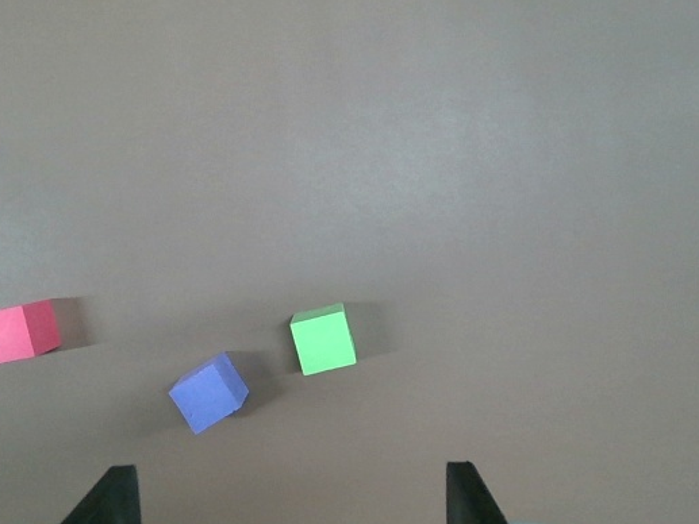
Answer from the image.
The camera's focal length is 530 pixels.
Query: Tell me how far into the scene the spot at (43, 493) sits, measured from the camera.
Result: around 64 centimetres
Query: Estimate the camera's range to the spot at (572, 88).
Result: around 61 centimetres
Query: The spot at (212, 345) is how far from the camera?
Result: around 62 centimetres
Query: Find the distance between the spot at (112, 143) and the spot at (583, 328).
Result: around 60 centimetres
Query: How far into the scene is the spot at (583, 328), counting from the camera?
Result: around 63 centimetres
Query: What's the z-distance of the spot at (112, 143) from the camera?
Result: around 60 centimetres
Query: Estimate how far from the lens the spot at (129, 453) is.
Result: around 63 centimetres
